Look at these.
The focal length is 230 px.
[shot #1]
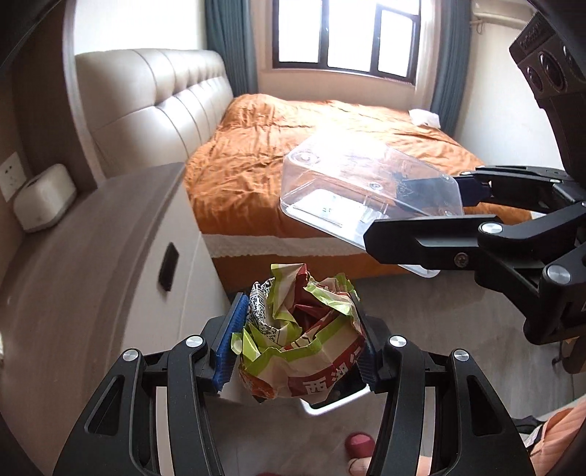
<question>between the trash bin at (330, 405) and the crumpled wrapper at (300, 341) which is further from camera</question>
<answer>the trash bin</answer>
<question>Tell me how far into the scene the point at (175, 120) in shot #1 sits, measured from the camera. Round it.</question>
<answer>about 0.68 metres</answer>
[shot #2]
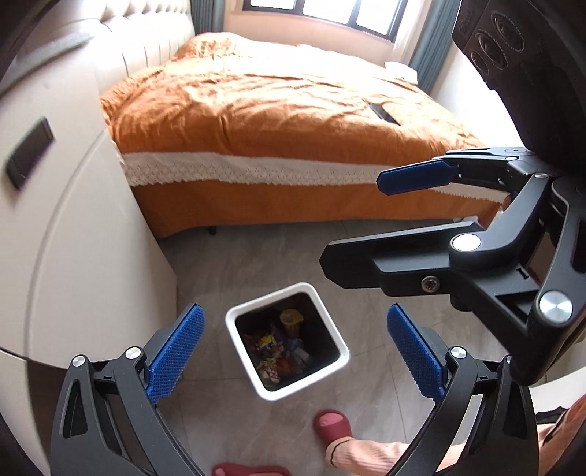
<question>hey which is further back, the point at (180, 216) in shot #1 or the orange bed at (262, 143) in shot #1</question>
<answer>the orange bed at (262, 143) in shot #1</answer>
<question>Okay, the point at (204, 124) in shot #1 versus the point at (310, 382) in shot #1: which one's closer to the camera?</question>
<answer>the point at (310, 382) in shot #1</answer>
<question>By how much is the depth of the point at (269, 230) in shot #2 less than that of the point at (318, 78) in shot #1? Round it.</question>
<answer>0.91 metres</answer>
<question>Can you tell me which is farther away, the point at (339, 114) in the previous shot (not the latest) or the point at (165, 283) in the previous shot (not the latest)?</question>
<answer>the point at (339, 114) in the previous shot (not the latest)</answer>
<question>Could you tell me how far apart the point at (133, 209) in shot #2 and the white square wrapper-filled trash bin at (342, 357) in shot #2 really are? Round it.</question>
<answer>about 0.52 metres</answer>
